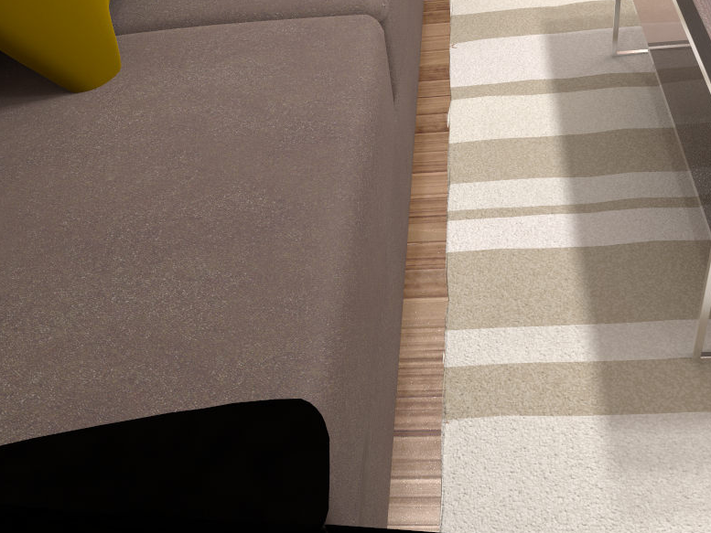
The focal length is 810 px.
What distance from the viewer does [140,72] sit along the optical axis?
141 centimetres

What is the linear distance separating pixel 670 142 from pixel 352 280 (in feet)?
4.05

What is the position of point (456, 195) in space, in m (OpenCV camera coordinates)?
(0.24, -0.17, 1.93)

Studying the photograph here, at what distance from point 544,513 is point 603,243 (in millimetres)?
656

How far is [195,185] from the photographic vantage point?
3.71ft

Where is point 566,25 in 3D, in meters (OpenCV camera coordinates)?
(0.64, -0.73, 2.42)

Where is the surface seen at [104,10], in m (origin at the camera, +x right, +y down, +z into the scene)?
(-0.45, -0.46, 1.46)

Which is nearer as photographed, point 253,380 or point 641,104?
point 253,380

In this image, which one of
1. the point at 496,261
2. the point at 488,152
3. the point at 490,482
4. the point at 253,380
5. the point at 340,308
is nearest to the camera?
the point at 253,380

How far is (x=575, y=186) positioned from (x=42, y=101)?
116cm

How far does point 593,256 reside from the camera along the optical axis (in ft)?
5.62

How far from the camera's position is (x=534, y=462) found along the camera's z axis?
1.39 meters

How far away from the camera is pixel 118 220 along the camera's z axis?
110cm

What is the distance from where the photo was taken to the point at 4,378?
37.2 inches

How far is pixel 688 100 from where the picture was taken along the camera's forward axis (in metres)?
1.62

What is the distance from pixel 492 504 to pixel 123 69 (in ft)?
3.21

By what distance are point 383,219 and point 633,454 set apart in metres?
0.58

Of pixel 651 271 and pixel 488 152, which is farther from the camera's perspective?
pixel 488 152

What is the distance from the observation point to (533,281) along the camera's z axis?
1.69 metres

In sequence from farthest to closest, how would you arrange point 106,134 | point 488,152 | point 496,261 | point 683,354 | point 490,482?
1. point 488,152
2. point 496,261
3. point 683,354
4. point 490,482
5. point 106,134

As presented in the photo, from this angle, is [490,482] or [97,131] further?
[490,482]

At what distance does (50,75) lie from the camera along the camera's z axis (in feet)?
4.47

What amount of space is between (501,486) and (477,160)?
909 millimetres
